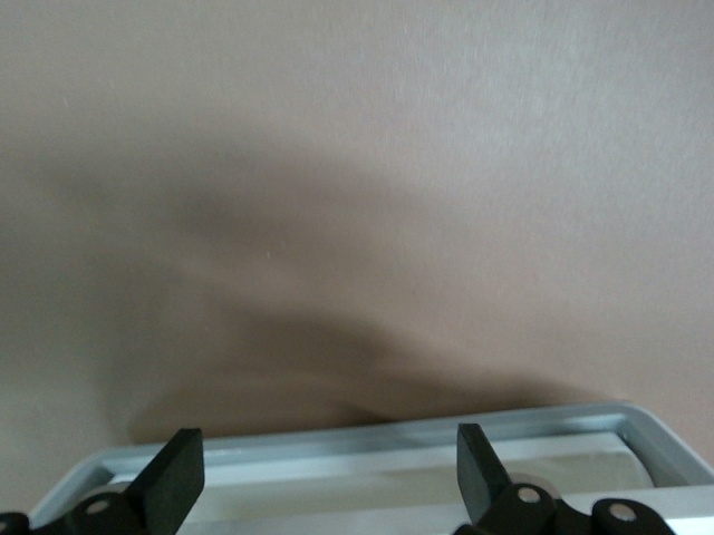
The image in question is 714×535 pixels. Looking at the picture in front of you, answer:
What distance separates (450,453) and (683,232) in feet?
0.462

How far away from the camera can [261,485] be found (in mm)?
199

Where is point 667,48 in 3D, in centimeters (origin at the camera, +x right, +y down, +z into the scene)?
(11.6, -8.5, 16.2)

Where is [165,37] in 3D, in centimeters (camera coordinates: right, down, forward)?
(-7.7, -9.3, 17.0)

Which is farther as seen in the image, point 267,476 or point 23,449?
point 23,449

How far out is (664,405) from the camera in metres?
0.210

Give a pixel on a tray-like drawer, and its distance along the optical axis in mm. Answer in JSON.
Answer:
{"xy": [391, 444], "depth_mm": 205}

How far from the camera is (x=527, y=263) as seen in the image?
19.1 cm

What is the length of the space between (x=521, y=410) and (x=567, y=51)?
0.525ft

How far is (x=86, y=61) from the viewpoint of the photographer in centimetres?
17.4

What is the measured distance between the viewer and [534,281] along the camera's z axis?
0.194 m

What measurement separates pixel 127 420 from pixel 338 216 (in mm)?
160

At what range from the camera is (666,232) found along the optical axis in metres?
0.184

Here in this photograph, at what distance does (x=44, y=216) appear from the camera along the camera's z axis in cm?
19.6

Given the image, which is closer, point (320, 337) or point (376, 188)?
point (376, 188)

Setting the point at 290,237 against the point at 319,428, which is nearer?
the point at 290,237

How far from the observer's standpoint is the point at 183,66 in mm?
173

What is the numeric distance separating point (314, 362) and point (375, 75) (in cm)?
13.3
